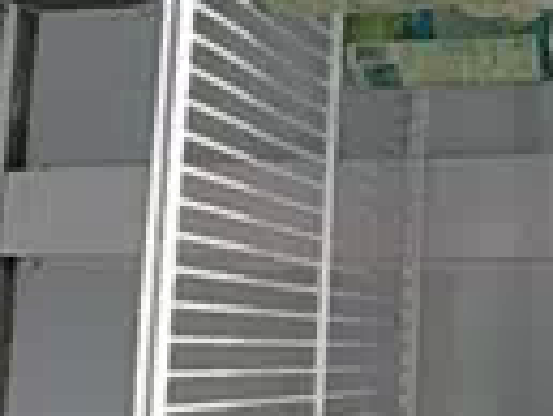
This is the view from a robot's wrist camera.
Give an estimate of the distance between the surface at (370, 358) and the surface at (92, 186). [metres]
I'd say 0.370 metres.

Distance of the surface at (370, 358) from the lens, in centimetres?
72.8 centimetres from the camera.

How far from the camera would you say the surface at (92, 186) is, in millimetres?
The depth is 967 millimetres.

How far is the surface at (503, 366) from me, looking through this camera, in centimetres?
72.4 centimetres, roughly.

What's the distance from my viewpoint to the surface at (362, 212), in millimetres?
It's 767 millimetres away.

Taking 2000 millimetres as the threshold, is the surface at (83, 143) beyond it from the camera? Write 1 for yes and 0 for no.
0

